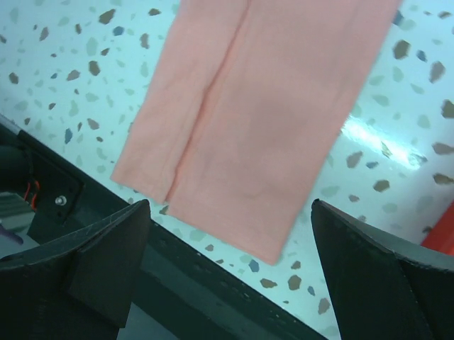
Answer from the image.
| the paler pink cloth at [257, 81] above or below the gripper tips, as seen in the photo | above |
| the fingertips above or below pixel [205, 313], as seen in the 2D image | above |
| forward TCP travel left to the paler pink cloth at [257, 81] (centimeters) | 20.0 |
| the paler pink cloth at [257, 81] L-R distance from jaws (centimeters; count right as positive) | 3.0 |
